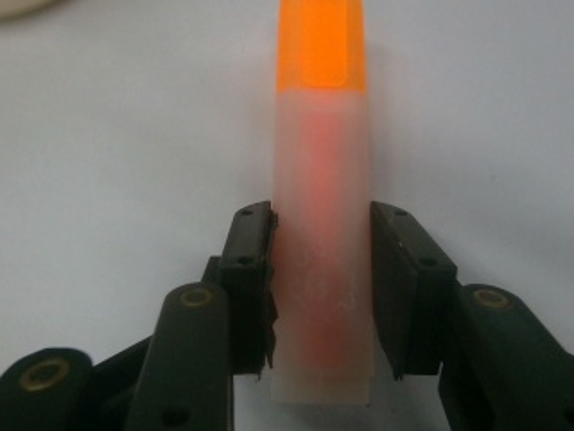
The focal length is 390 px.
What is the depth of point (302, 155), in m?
0.087
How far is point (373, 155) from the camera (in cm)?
12.8
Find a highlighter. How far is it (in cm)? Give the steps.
Location: (321, 372)
Endpoints: (273, 202), (368, 202)
Apparent size = 368 − 273 = 95 px
True size ≈ 2.1 cm
Depth = focal length × true size ÷ apparent size = 390 × 2.1 ÷ 95 = 8.6 cm
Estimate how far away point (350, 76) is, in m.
0.091
